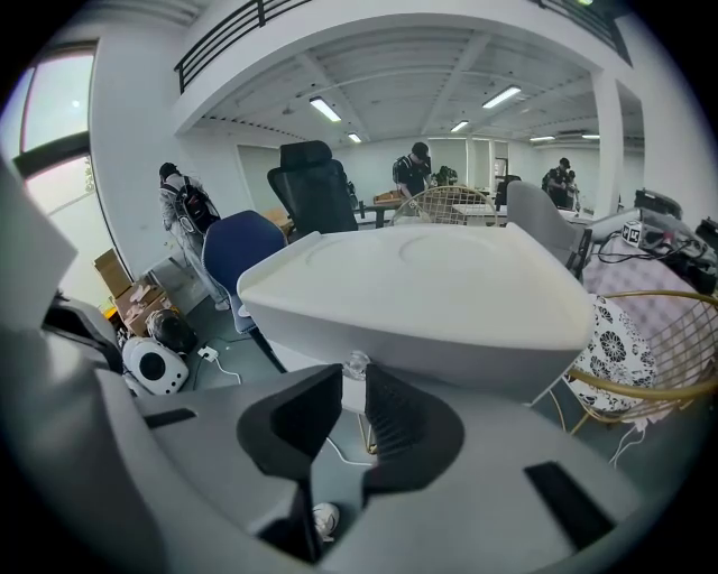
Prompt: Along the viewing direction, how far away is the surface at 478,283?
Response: 9.8cm

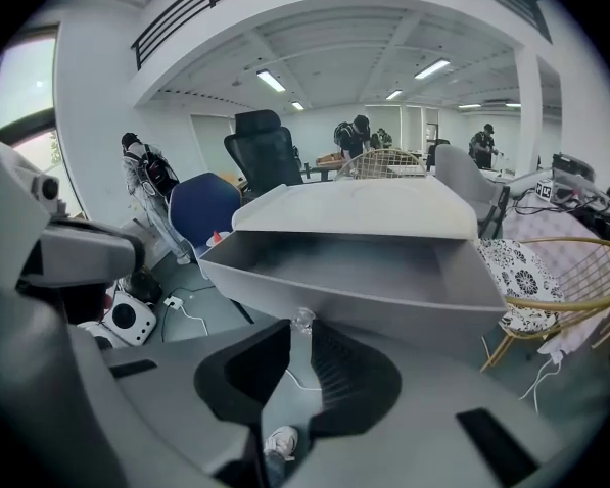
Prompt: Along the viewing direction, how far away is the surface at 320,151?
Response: 546.2cm

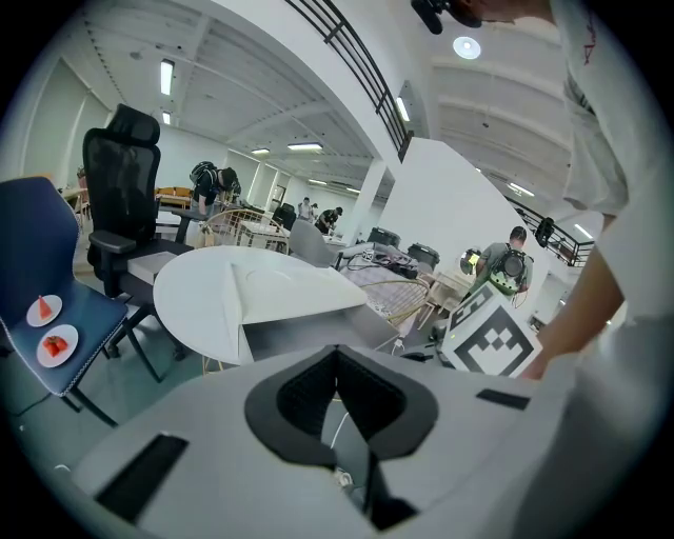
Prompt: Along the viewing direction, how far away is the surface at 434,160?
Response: 292.8cm

